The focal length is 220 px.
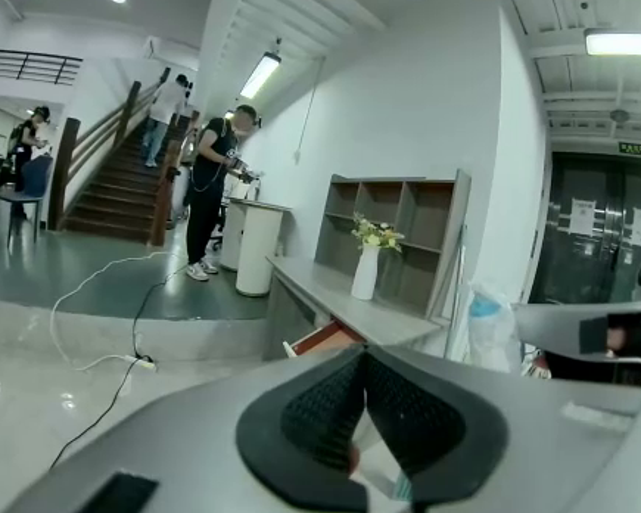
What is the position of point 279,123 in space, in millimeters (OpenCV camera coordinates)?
(-635, -1872, 2853)

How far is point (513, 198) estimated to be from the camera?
33.29 inches

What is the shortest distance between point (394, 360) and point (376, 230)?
85.2 centimetres

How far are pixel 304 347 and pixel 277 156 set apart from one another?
253.5 centimetres

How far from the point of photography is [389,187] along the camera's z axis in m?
1.12

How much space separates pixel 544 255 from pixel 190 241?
4084mm

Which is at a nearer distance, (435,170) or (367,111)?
(435,170)

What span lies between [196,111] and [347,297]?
5.19 m

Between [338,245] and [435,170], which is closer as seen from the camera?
[435,170]

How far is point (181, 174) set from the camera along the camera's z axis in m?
1.75

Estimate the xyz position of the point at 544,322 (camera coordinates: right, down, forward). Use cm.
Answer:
(13.7, 4.6, 9.6)

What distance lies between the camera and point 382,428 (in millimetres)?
92

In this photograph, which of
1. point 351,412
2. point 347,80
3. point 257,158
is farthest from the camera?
point 257,158

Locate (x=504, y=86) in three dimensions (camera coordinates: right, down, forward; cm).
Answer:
(80.2, -76.3, 61.6)

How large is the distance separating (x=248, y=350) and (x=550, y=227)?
3641 mm

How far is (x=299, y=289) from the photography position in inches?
38.59

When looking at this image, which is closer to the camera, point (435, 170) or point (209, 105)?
point (435, 170)

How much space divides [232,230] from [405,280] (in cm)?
189.4

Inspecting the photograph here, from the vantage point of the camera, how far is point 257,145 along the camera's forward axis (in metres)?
3.63

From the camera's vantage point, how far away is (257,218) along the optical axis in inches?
67.31

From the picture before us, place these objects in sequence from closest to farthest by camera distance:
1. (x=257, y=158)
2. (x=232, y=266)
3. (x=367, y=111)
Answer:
(x=367, y=111) < (x=232, y=266) < (x=257, y=158)

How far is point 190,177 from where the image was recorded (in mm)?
1737

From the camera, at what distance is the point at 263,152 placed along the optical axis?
10.668 feet
